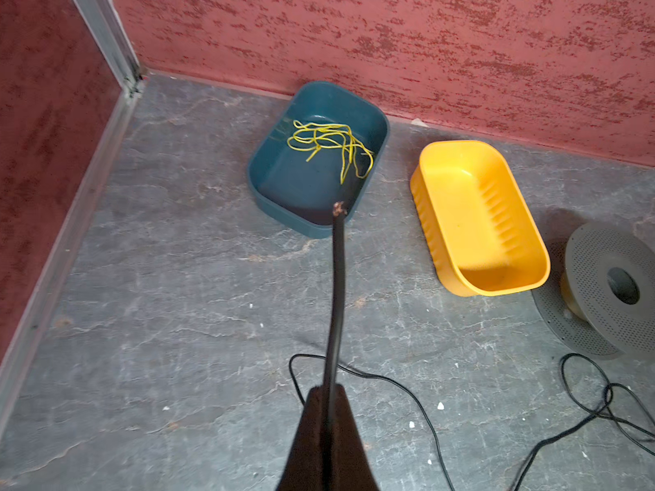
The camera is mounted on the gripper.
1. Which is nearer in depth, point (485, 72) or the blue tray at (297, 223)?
blue tray at (297, 223)
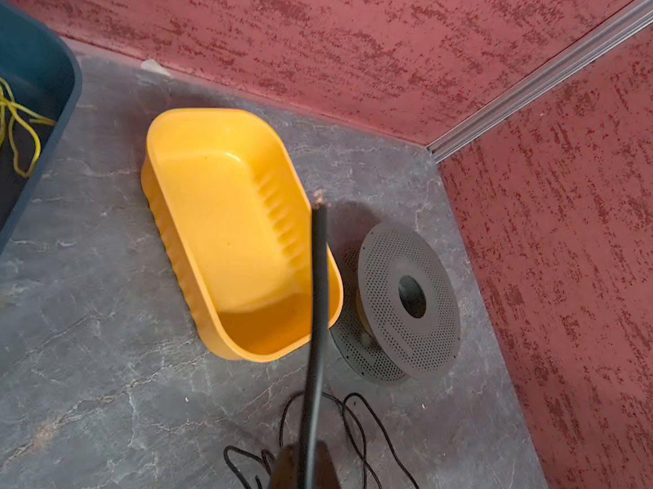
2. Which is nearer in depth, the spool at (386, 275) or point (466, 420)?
spool at (386, 275)
